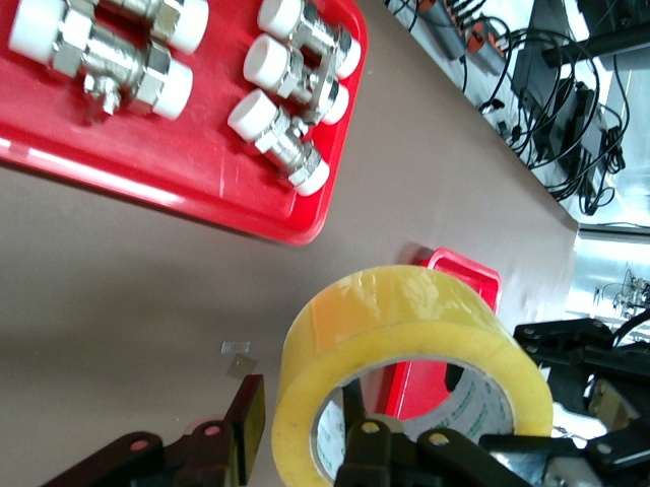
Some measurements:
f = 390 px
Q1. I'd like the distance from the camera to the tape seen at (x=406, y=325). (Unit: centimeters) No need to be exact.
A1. Its depth is about 15 cm.

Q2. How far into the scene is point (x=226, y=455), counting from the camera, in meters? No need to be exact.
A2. Maybe 0.10 m.

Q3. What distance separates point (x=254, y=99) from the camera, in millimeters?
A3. Roughly 343 mm.

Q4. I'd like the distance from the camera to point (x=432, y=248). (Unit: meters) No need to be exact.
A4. 0.63 m, roughly.

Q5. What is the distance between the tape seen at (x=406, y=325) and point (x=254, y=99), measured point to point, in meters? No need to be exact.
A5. 0.27 m or so.

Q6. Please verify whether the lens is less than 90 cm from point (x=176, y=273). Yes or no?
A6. Yes.

